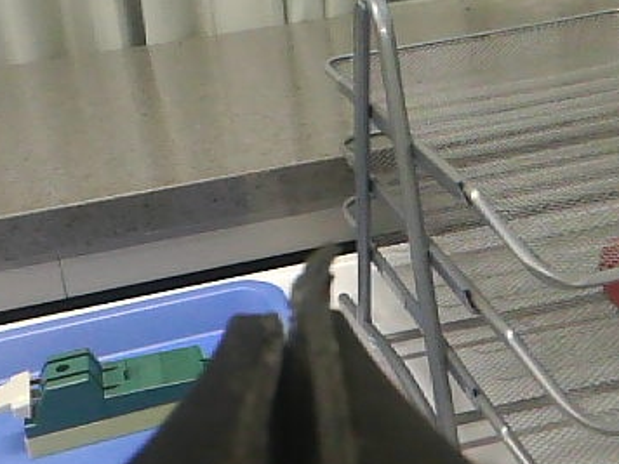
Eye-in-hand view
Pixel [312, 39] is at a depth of 116 cm.
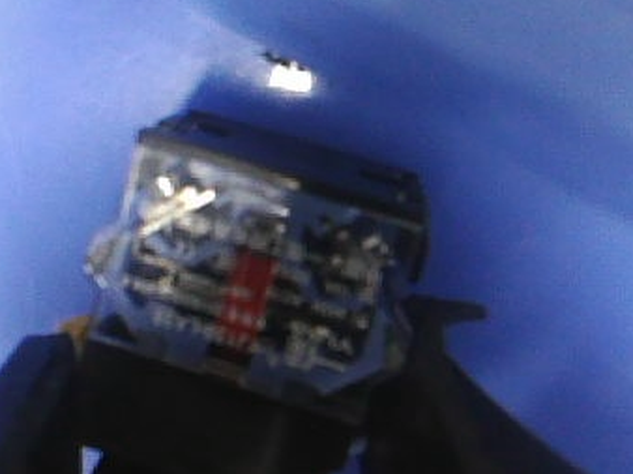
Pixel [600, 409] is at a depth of 13 cm.
